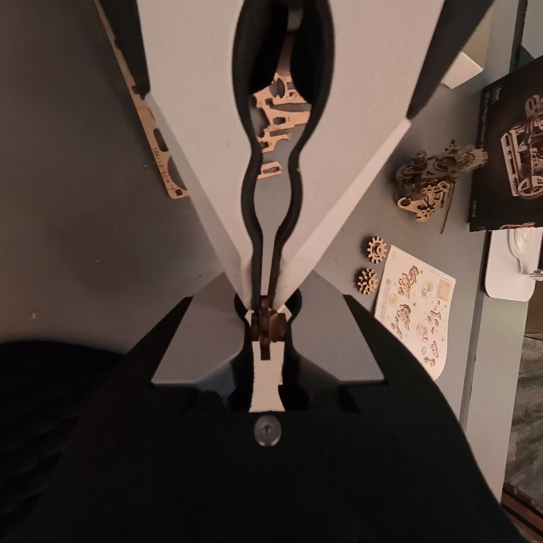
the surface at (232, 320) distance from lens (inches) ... 3.3
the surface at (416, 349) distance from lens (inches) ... 11.2
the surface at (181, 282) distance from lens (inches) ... 7.1
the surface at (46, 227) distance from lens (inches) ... 5.7
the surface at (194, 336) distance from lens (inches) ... 3.1
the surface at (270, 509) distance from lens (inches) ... 1.6
